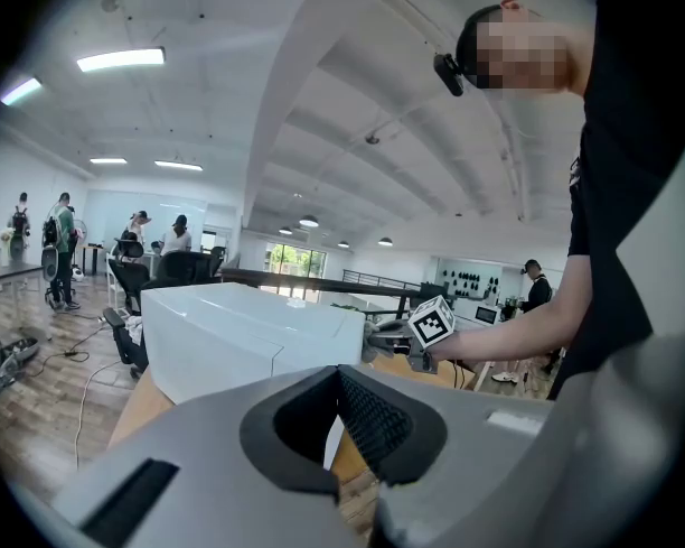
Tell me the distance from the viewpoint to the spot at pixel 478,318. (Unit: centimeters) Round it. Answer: Roughly 181 cm from the viewpoint.
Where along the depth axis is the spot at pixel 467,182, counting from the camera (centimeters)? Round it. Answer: About 327 cm.
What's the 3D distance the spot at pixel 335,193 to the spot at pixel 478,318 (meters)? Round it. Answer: Somewhere around 4.88 m.
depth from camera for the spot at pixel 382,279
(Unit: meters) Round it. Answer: Roughly 6.04 m.
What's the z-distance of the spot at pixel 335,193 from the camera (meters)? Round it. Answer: Looks like 5.03 m.
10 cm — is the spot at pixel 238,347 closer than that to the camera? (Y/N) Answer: N
